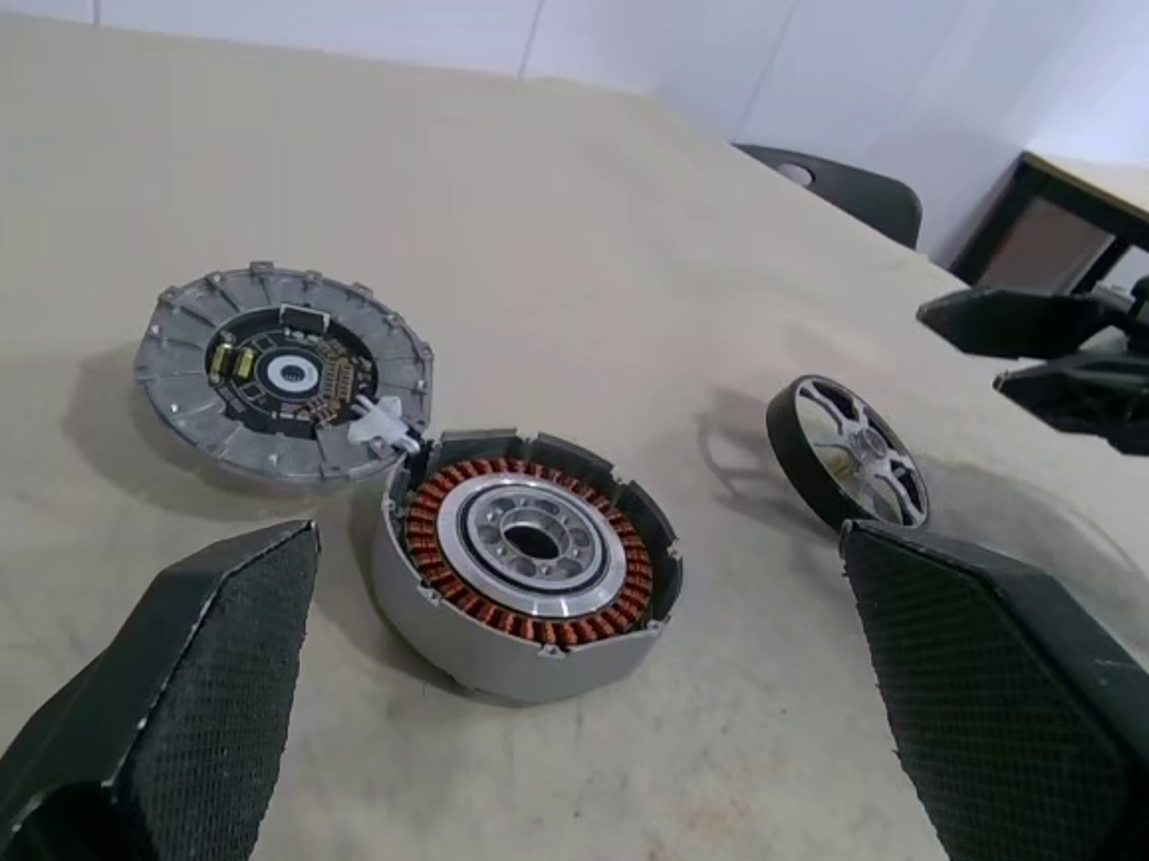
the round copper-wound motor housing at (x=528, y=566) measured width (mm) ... 83
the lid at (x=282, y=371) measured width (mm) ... 83
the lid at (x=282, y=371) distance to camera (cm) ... 22
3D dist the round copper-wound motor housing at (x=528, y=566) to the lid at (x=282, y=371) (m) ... 0.09
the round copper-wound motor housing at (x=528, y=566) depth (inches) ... 8
